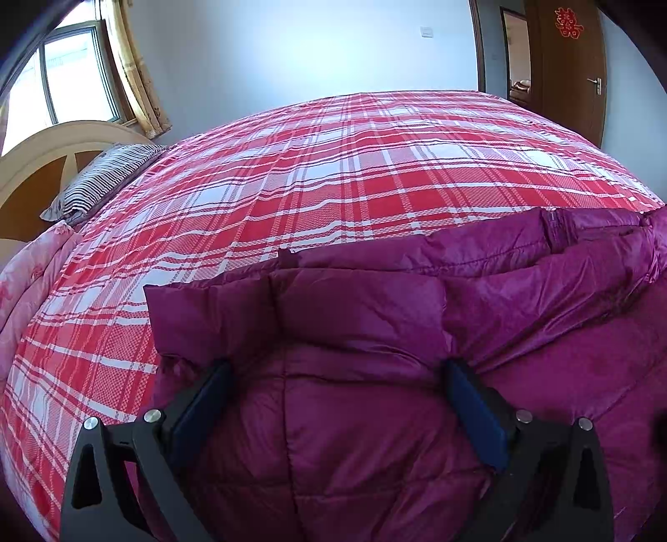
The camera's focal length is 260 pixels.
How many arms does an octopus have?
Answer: An octopus has eight arms.
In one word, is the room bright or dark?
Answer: Bright
does the camera sit more than 97mm from pixel [475, 209]
True or false?
Answer: True.
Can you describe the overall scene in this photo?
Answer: Two dark grippers are holding a purple quilted garment or padded item in front of a bed with a red-and-white plaid cover. A striped pillow rests near a curved headboard beside a curtained window. In the background are pale walls and an open brown door with a red decoration on it.
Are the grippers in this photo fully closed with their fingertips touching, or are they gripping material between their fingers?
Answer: They appear to be gripping material between their fingers.
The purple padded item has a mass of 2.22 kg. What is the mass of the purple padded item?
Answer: The purple padded item has a mass of 2.22 kg.
